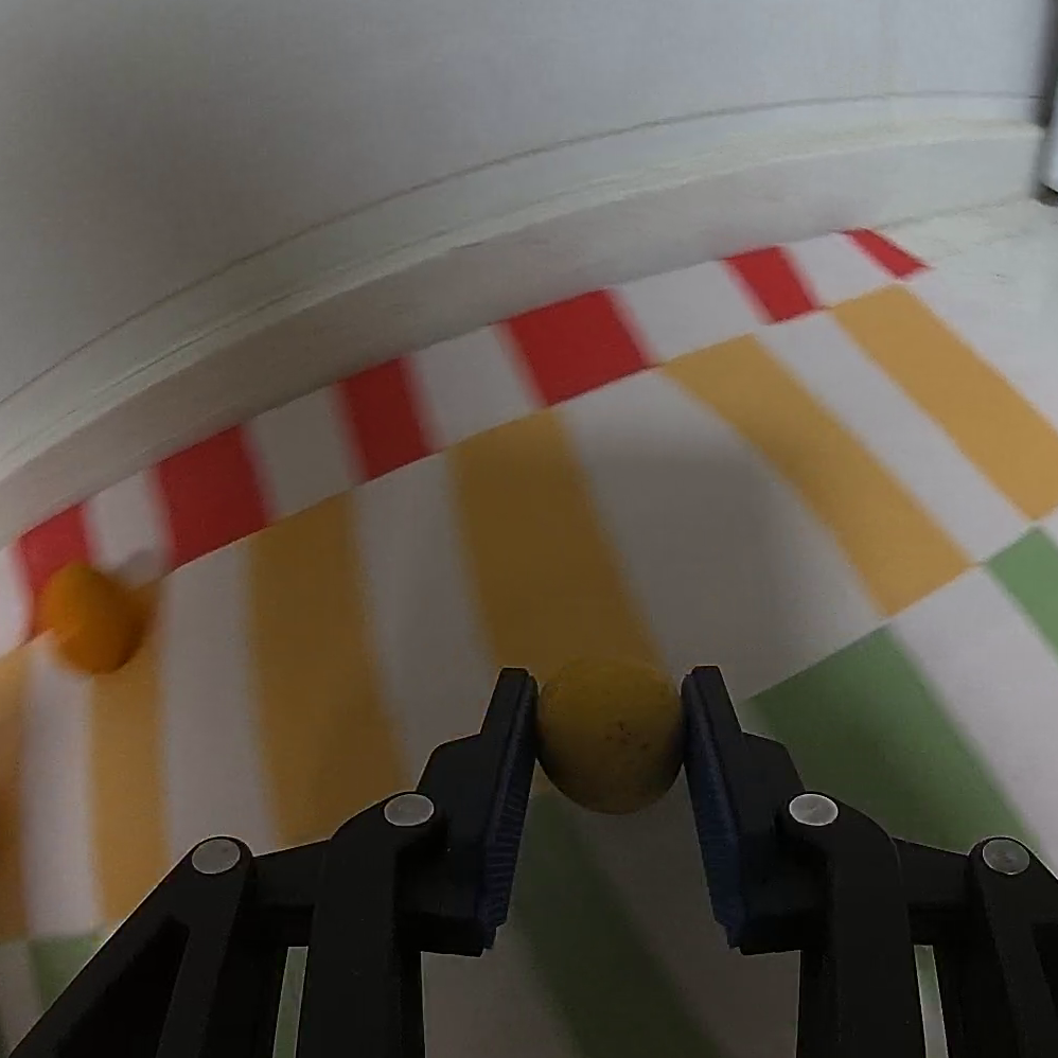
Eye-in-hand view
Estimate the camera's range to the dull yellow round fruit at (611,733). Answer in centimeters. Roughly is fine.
I'd say 10 centimeters.
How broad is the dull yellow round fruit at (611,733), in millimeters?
Around 24 millimeters, I'd say.
